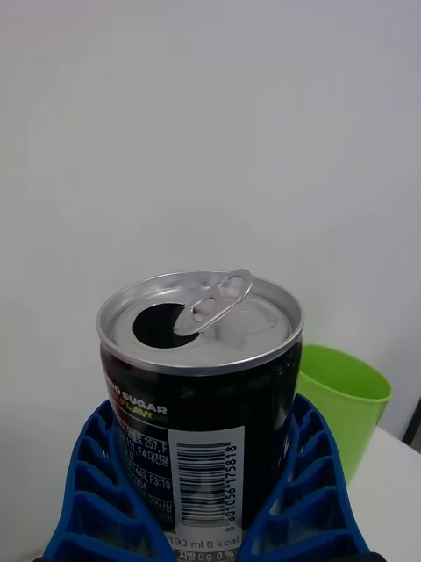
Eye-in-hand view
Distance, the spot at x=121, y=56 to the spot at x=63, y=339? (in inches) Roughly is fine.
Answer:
That's roughly 10 inches.
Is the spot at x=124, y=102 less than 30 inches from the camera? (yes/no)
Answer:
yes
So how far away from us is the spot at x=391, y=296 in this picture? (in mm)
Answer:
Its depth is about 746 millimetres.
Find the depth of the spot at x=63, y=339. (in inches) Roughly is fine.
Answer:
Depth: 13 inches.
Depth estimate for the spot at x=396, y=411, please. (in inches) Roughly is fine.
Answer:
The camera is 44 inches from the spot at x=396, y=411.
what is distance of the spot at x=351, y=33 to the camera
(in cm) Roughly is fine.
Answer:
About 40 centimetres from the camera.
